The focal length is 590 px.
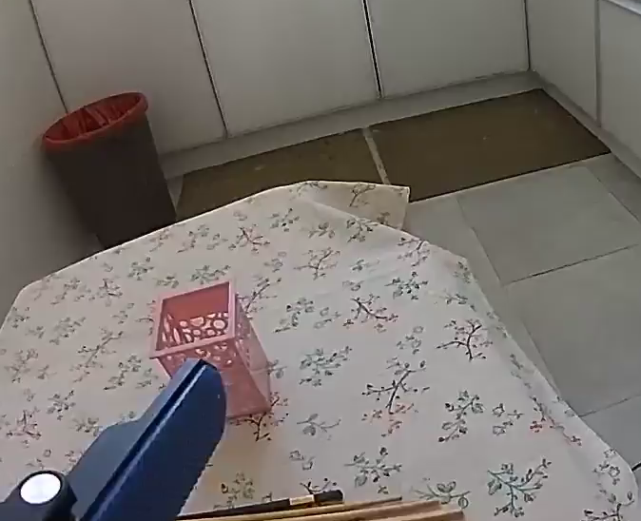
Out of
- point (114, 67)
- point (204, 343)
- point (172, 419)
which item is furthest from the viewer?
point (114, 67)

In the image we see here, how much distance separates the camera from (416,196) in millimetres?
1222

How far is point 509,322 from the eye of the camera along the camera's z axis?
0.881 m

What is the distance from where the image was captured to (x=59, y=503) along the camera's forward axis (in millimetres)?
77

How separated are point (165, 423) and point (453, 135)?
4.500ft

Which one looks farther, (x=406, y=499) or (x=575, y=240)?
(x=575, y=240)

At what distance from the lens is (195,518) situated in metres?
0.448

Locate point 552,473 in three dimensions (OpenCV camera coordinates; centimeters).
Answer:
(16.4, 16.4, 39.5)

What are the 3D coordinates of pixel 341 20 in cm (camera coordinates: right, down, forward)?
(3.4, -56.7, 131.9)

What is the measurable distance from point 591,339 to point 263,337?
497 millimetres

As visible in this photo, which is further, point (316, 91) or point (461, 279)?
point (316, 91)

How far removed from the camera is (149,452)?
9.5 cm

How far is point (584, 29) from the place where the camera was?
103.8 centimetres

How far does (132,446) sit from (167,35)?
4.522 ft

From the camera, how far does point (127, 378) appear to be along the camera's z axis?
0.602 metres

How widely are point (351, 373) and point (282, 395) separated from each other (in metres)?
0.067

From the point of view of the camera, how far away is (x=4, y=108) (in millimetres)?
1087

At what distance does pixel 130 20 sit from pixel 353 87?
58.8 centimetres

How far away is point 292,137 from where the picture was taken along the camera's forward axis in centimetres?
151.7

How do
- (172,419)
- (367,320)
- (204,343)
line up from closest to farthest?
(172,419) → (204,343) → (367,320)

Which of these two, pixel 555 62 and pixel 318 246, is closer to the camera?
pixel 318 246

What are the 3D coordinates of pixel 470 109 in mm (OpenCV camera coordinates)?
(388, -397, 1474)

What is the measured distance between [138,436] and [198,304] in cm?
44.0
